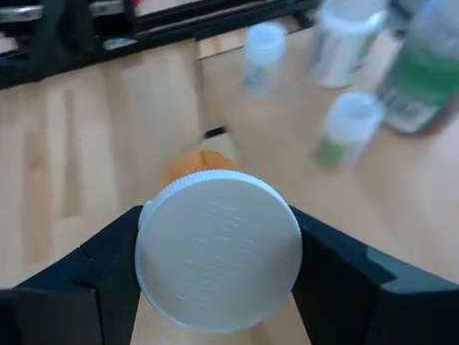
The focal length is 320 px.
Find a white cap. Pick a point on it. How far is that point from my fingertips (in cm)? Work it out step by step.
Where the fingertips would meet: pixel (221, 221), depth: about 10.9 cm
White cap: pixel (216, 244), depth: about 8.4 cm
Forward = object depth - fingertip depth = 8.4 - 10.9 = -2.5 cm
Right of the fingertips: about -0.4 cm
Down from the fingertips: about 0.2 cm
Straight-line distance = sqrt(forward^2 + right^2 + down^2) = sqrt((-2.5)^2 + (-0.4)^2 + 0.2^2) = 2.5 cm
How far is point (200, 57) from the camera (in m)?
0.553
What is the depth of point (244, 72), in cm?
31.6
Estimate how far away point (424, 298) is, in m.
0.052
